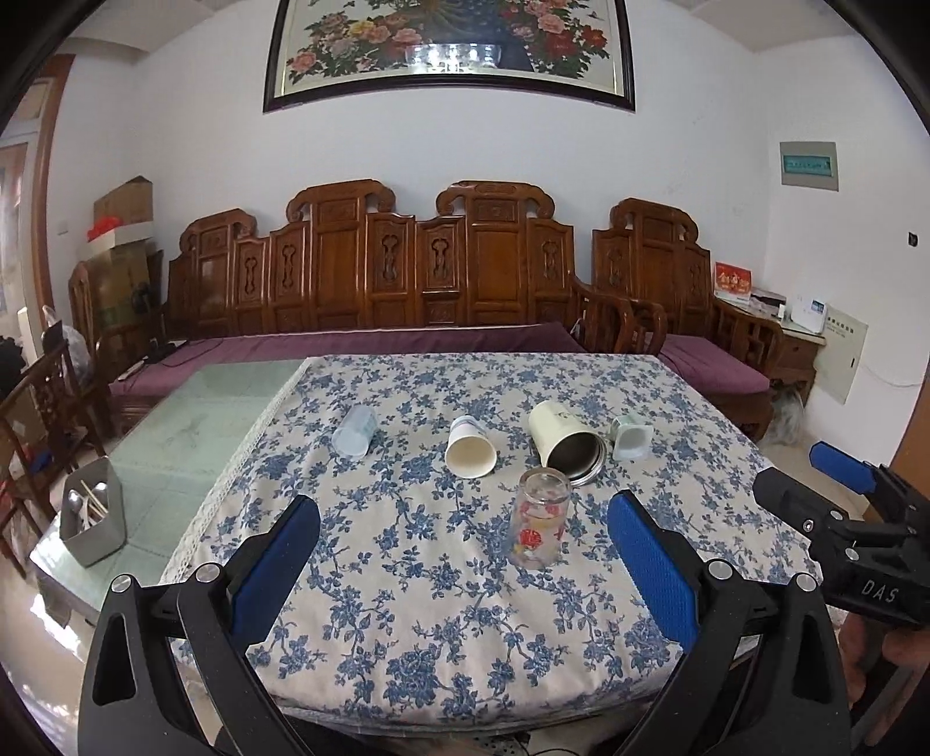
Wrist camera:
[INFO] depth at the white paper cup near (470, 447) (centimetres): 49.3
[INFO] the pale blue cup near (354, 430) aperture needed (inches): 2.2
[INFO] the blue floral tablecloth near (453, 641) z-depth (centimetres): 28.6
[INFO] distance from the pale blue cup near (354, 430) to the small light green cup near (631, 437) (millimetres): 434
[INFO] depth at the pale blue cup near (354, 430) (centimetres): 52.0
